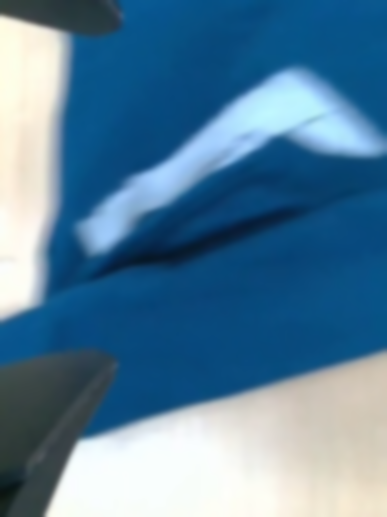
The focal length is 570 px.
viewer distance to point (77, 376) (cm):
13
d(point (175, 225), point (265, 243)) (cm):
6
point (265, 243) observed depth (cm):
34
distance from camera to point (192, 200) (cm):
35
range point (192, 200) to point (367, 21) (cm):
16
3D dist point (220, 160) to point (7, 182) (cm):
14
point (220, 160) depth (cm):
35
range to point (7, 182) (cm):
37
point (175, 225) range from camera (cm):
35
